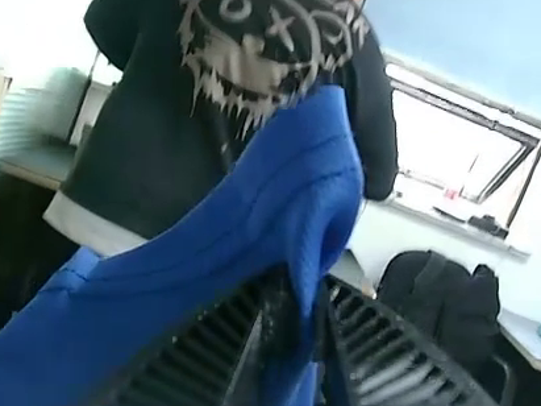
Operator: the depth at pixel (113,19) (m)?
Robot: The depth is 1.09 m.
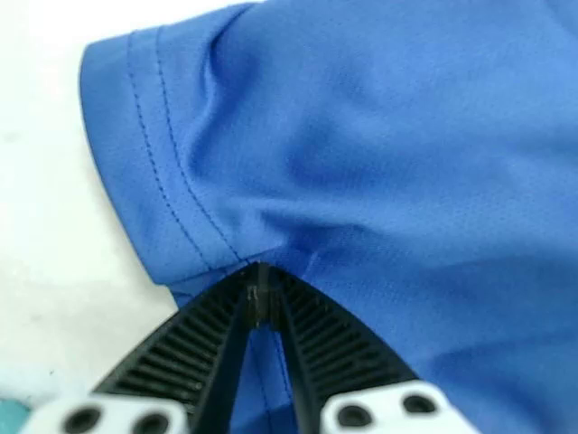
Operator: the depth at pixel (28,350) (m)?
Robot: The depth is 0.14 m.
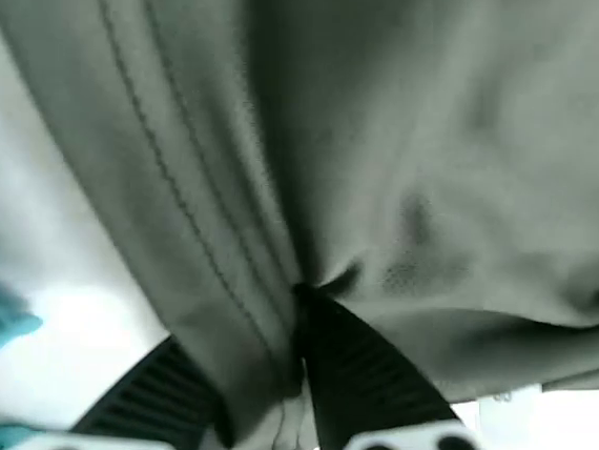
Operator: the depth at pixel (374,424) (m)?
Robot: The depth is 0.08 m.
